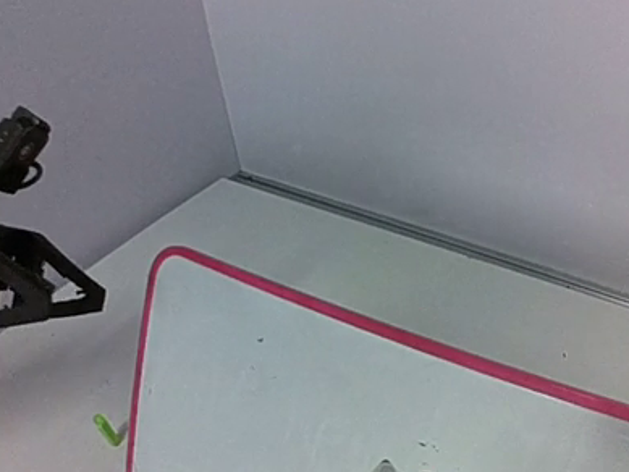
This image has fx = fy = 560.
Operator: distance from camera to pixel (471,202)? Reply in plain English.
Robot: The depth of pixel (471,202) is 684 millimeters.
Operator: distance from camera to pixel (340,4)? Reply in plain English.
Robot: The depth of pixel (340,4) is 658 millimeters.
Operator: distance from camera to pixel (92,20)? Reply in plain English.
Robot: The depth of pixel (92,20) is 713 millimeters.
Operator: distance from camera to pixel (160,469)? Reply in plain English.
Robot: The depth of pixel (160,469) is 332 millimeters.
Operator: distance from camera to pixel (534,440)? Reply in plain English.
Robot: The depth of pixel (534,440) is 207 millimeters.
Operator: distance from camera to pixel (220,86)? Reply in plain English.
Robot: The depth of pixel (220,86) is 923 millimeters.
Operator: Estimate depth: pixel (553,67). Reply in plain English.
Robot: The distance from the camera to pixel (553,67) is 511 millimeters.
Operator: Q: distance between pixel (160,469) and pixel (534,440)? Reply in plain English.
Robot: The estimated distance from pixel (534,440) to pixel (160,469) is 238 millimeters.
